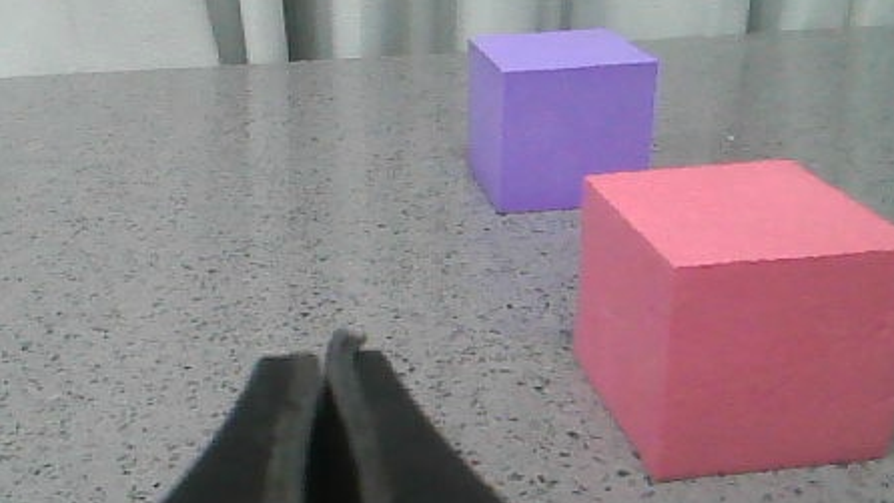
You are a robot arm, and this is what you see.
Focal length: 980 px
What's the actual width across the purple cube at 560,99? A rough figure will do. Maybe 8 centimetres.
Estimate depth: the purple cube at 560,99. A rough figure will do. Depth: 38 centimetres.
Estimate depth: the pink-red cube at 750,295. A rough figure will do. About 22 centimetres.
